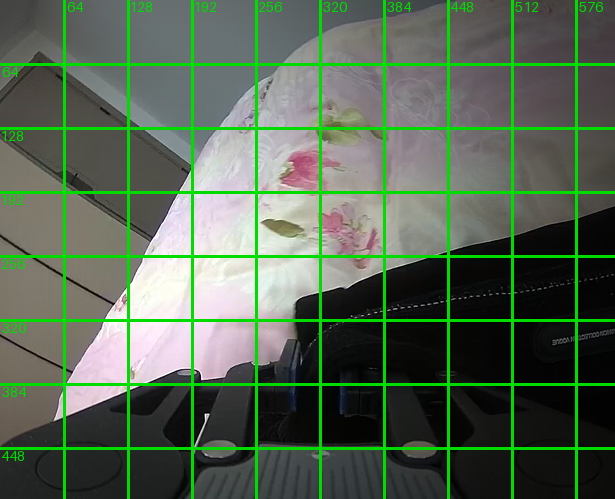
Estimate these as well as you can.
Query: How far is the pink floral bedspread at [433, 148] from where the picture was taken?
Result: Approx. 30.6 centimeters
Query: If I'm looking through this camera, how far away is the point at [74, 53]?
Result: Approx. 207.9 centimeters
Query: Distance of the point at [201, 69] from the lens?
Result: Approx. 196.6 centimeters
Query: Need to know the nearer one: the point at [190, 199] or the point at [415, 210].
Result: The point at [415, 210]
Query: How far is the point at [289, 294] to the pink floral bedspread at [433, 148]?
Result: Approx. 20.1 centimeters
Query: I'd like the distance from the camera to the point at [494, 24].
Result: Approx. 32.4 centimeters
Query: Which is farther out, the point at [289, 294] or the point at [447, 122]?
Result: The point at [447, 122]
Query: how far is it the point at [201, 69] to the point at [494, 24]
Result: Approx. 210.8 centimeters
